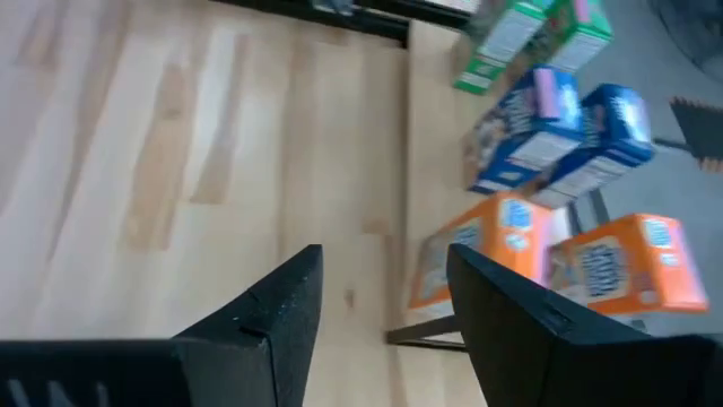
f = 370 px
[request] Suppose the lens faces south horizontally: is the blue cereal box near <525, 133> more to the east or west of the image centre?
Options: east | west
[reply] west
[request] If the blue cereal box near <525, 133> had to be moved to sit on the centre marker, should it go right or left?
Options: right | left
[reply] left
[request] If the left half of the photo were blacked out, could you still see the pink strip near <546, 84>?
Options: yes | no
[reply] yes
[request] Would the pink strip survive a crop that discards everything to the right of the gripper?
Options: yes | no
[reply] no
